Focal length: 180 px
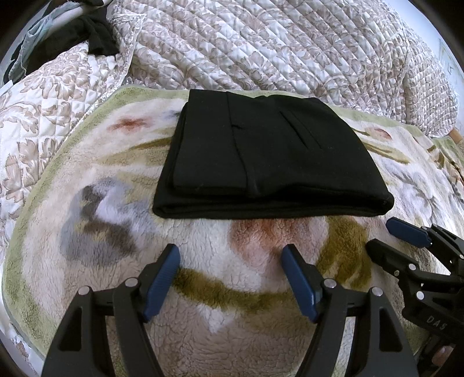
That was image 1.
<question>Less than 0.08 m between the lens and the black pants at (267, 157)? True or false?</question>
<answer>false</answer>
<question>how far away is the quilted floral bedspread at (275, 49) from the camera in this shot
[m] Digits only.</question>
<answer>0.292</answer>
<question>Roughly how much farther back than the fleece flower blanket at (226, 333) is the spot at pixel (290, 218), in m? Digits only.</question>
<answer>0.054</answer>
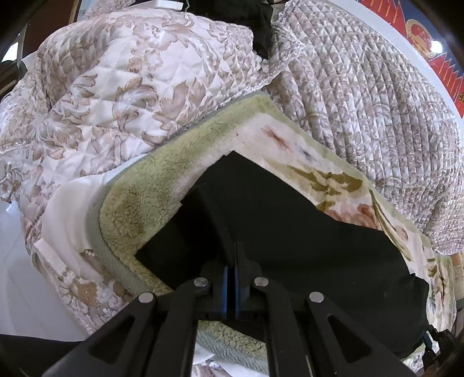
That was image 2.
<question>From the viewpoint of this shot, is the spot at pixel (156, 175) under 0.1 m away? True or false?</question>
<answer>false</answer>
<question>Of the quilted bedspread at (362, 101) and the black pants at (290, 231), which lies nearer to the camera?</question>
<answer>black pants</answer>
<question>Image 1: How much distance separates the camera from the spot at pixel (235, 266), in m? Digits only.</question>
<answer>0.110</answer>
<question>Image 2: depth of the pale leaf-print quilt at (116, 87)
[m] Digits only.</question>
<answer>0.122</answer>
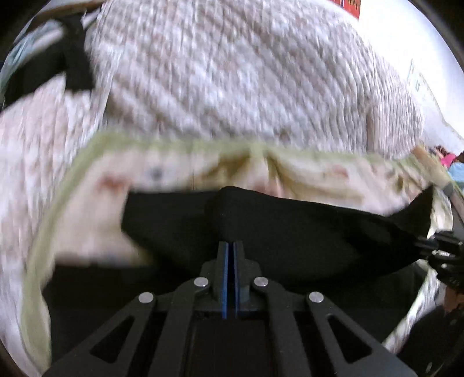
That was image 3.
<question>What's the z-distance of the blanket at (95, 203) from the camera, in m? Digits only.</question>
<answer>0.203</answer>
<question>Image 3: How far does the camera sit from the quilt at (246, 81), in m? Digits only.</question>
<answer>0.366</answer>
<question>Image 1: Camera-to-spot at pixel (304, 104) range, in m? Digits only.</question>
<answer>0.199</answer>
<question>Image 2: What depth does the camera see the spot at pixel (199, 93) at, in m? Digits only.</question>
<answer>0.201</answer>
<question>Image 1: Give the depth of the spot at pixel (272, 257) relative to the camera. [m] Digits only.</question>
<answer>0.114</answer>
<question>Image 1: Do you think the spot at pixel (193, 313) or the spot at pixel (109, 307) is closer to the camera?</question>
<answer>spot at pixel (109, 307)</answer>
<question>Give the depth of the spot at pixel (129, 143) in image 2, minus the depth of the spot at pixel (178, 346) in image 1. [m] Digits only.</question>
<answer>0.093</answer>
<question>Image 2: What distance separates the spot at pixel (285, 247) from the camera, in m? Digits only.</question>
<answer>0.162</answer>
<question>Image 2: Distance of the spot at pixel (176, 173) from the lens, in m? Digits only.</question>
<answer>0.163</answer>
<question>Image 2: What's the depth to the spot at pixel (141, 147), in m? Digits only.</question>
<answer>0.171</answer>
